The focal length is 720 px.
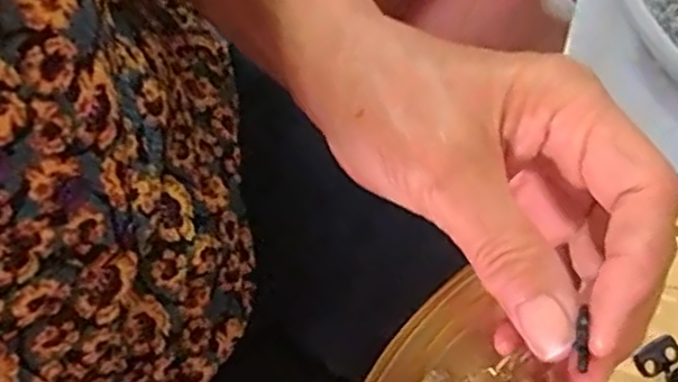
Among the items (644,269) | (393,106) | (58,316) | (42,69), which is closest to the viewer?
(644,269)

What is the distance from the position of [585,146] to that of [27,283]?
20.2cm

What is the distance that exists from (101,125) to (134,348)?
4.77 inches

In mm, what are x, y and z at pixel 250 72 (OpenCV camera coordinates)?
(-55, -77, 513)

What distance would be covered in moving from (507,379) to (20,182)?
0.614 ft

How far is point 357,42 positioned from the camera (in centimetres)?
23.8

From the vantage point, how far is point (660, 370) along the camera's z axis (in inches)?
10.49

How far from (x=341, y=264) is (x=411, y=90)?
301 millimetres

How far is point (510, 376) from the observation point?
0.277m

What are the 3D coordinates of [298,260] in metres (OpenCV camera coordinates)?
(-0.026, 0.049, 0.513)

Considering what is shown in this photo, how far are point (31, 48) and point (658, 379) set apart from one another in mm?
247

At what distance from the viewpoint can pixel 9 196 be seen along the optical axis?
10.11 inches

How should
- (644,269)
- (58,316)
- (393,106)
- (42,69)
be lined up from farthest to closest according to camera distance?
(58,316), (42,69), (393,106), (644,269)

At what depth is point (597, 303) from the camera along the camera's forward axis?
18.0 cm

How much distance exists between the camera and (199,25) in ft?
1.477

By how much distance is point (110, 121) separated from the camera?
0.926ft

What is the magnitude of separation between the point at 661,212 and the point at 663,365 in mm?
118

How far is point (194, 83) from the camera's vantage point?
407 millimetres

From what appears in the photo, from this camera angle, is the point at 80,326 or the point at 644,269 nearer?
the point at 644,269

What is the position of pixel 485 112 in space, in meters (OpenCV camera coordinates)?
(0.043, -0.022, 0.206)

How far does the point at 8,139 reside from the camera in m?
0.246

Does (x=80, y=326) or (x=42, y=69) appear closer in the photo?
(x=42, y=69)
